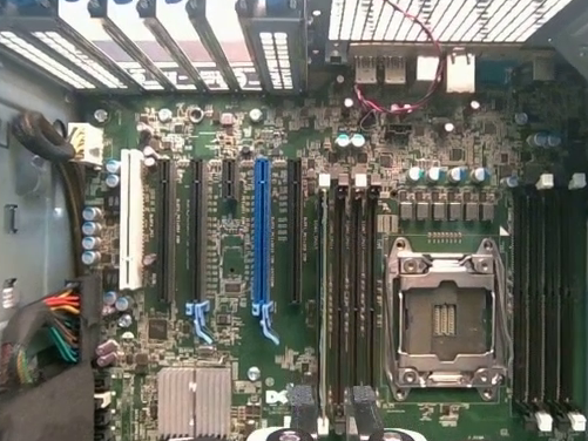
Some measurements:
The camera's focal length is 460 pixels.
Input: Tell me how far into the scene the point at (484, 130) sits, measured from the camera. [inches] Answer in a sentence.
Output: The point at (484, 130) has a depth from the camera of 12 in.
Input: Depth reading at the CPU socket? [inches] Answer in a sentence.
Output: The CPU socket appears at a camera distance of 11 in.
